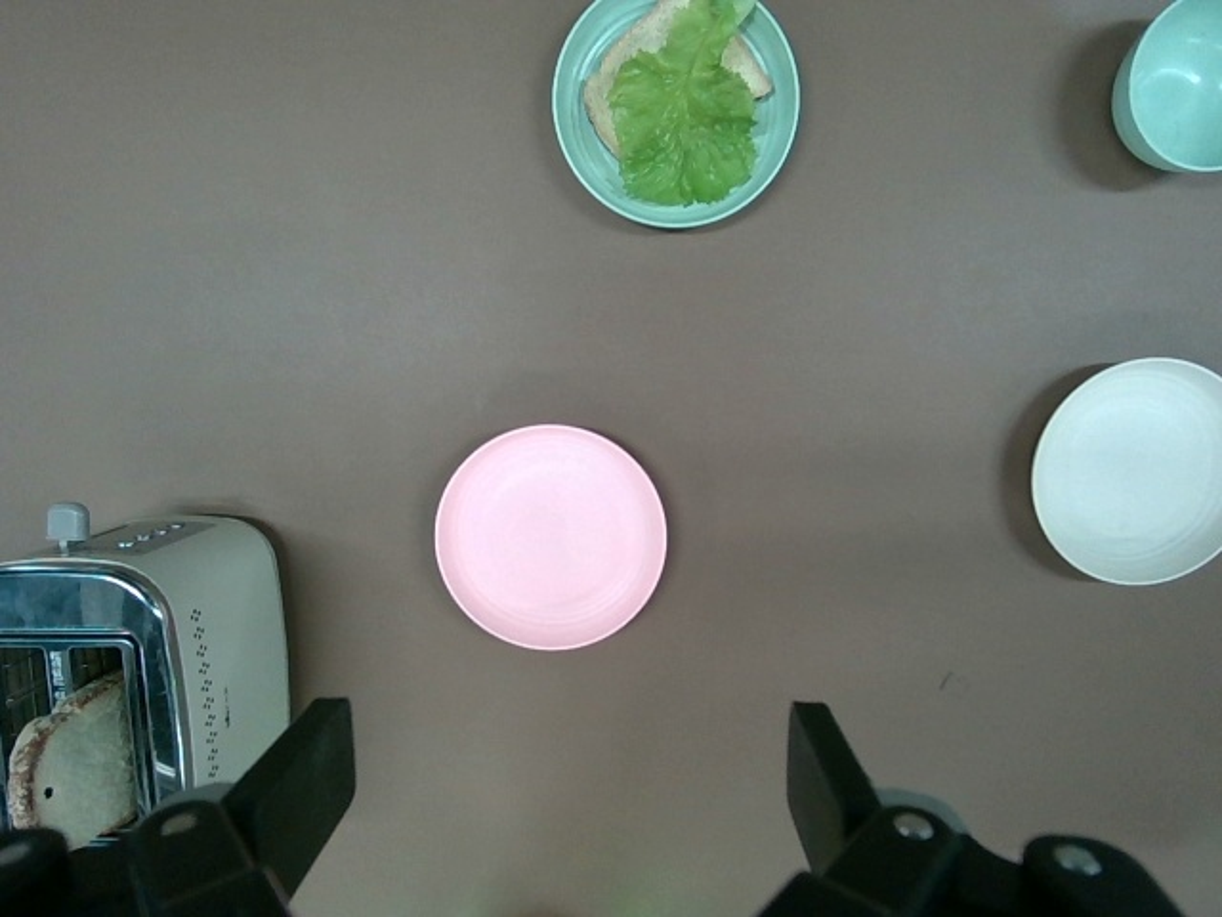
the pink plate seen at (548, 516) physical width: 8 in
the light blue plate seen at (770, 106) camera distance: 24 in
the pink plate seen at (548, 516) distance from lens: 26 in
